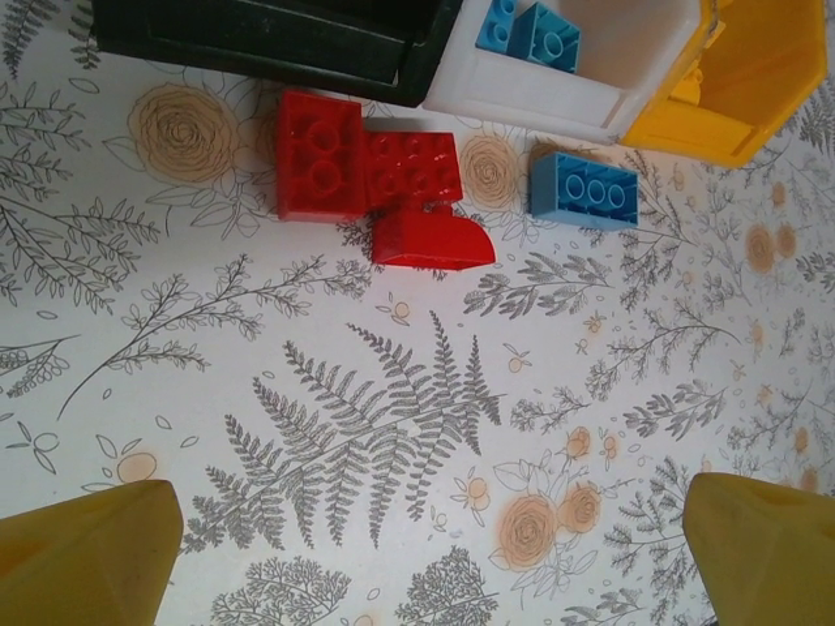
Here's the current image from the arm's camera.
With col = 1 - int(2 * x / width), which index would the white plastic bin seen at (633, 39) get, column 0 or column 1?
(1) column 1 (2) column 0
Answer: 2
Want the blue brick seen at (578, 192) closer to the image centre? Push it from which side, left or right?
(1) right (2) left
Answer: 1
